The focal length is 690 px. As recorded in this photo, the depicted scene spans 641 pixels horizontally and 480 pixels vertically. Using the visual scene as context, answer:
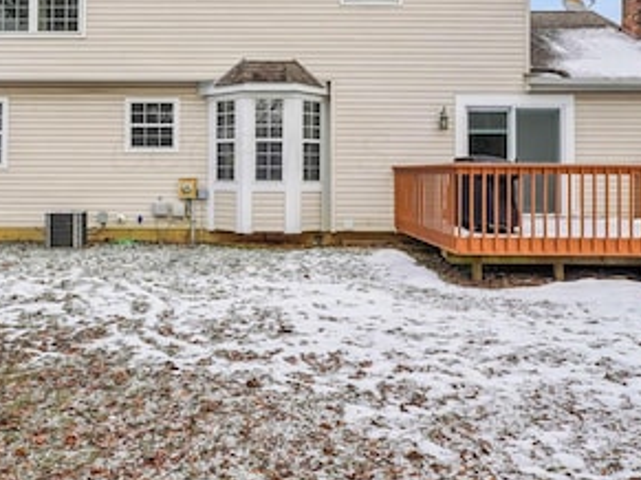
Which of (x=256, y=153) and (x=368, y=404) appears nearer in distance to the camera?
(x=368, y=404)

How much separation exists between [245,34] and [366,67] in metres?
2.15

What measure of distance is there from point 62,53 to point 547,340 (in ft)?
29.3

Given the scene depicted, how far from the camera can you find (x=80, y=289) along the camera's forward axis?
24.9 feet

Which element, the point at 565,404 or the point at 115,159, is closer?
the point at 565,404

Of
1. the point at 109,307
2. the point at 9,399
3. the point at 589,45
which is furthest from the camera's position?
the point at 589,45

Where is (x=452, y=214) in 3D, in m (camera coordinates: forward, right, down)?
(8.78, 1.60, -0.35)

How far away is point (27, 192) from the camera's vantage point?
1149cm

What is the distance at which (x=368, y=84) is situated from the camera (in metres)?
11.7

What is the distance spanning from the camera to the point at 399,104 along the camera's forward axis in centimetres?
1180

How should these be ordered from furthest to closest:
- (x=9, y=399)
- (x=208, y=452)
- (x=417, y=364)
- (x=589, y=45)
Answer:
(x=589, y=45), (x=417, y=364), (x=9, y=399), (x=208, y=452)

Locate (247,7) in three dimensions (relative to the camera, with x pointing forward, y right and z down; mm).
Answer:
(11447, -1251, -4000)

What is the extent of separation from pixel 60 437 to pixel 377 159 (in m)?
8.78

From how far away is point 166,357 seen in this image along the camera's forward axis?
5212 mm

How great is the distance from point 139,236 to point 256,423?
8.20 metres

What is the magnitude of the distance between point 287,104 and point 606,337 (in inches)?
252

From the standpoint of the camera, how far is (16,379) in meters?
4.65

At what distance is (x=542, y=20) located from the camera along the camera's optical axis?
14.2 m

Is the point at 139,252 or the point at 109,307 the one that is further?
the point at 139,252

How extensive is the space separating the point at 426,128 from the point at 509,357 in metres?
6.99

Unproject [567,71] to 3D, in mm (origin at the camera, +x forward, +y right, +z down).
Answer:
(11904, 4127, -2882)

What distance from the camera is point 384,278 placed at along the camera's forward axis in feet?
28.7

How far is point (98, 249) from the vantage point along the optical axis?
1074cm
